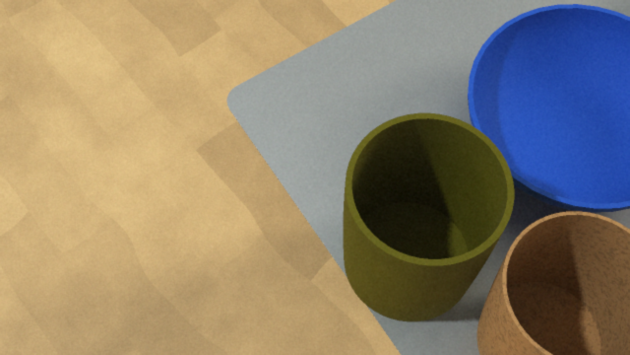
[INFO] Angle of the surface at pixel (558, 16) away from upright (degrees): 12
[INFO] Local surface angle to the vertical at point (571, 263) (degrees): 3
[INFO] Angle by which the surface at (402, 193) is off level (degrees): 87
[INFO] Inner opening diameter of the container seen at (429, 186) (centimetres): 7.5
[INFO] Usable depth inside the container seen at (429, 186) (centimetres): 9.6
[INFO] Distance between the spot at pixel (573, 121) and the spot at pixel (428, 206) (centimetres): 11.1
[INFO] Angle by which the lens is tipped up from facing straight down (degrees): 26
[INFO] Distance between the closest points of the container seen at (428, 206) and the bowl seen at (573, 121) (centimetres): 2.4
